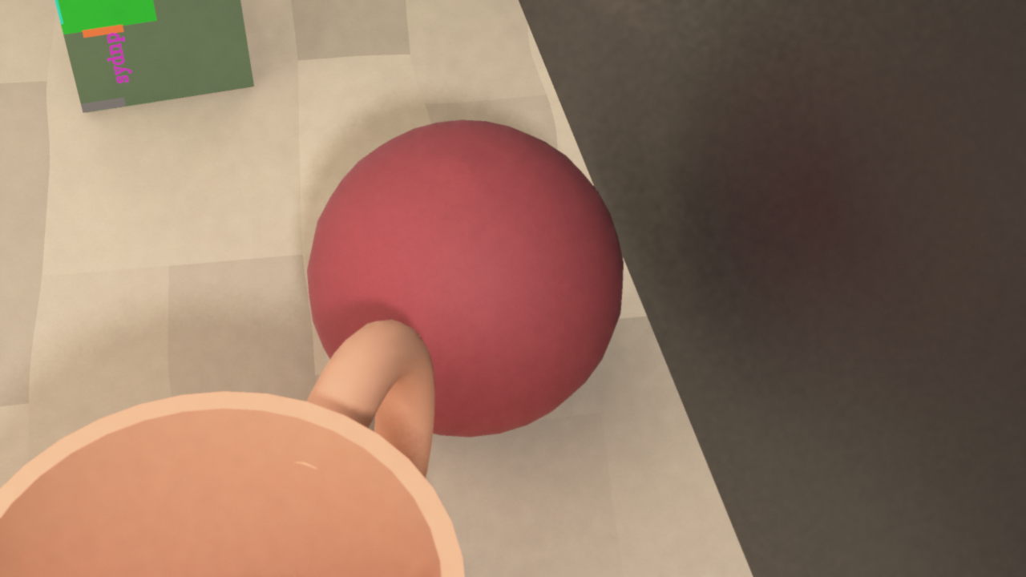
**Question:** Distance of the point at (383, 158) from the lens?
**Answer:** 0.345m

**Question:** Please tell me the depth of the point at (38, 325) as seen from the camera.
**Answer:** 0.390m

**Question:** Based on this photo, what's the distance between the point at (901, 371) and the ball at (474, 268)?
**Answer:** 0.097m

